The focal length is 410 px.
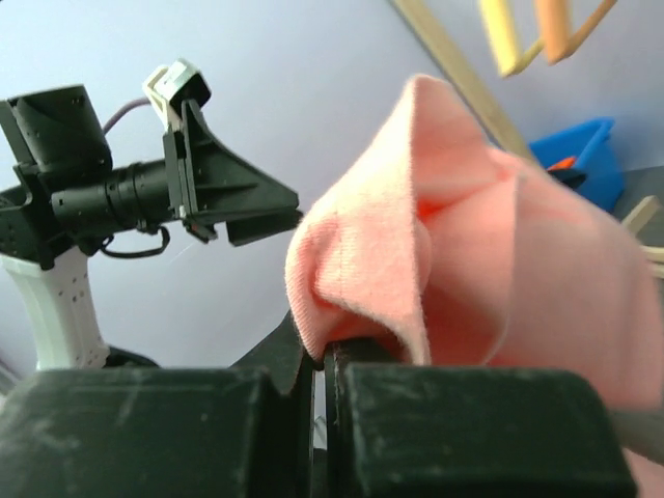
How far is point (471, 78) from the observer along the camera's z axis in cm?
51.5

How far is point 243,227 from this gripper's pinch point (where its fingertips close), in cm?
25.4

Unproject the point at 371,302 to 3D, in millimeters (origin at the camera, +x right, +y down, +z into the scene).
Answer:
(10, 10, 86)

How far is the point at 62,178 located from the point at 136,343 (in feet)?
1.606

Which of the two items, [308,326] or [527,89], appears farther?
[527,89]

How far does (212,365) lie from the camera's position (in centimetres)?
78.9

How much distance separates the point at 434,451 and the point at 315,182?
2.660 feet

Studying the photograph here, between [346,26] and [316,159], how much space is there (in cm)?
27.3

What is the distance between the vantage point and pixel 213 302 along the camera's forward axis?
78.5 centimetres

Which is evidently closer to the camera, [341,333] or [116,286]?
[341,333]

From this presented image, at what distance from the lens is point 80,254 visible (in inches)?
16.34

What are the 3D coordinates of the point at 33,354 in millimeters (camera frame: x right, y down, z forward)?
(-507, 174, 698)

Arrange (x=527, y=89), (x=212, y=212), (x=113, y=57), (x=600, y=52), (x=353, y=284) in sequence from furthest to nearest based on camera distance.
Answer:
(x=527, y=89), (x=113, y=57), (x=600, y=52), (x=212, y=212), (x=353, y=284)

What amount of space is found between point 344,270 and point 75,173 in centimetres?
33.9

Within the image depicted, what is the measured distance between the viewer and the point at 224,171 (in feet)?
1.069

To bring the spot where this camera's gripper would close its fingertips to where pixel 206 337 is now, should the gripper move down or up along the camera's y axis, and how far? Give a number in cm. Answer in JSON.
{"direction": "down", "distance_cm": 14.4}

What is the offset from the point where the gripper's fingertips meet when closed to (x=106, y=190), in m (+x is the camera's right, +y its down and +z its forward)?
(-0.184, -0.072, 0.194)

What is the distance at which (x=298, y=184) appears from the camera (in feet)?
2.665

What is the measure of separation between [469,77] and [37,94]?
465mm

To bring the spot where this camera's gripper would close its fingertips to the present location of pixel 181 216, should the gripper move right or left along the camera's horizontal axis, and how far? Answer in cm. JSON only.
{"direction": "left", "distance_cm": 11.1}

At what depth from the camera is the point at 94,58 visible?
0.677 m

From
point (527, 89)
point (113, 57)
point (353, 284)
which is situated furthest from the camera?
point (527, 89)

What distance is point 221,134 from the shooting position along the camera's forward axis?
2.483 ft

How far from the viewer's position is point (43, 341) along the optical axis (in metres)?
0.435

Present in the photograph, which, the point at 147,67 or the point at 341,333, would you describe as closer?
the point at 341,333

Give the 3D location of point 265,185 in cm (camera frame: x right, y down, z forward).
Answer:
(-4.9, -5.5, 32.5)

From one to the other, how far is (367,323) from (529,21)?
81.2cm
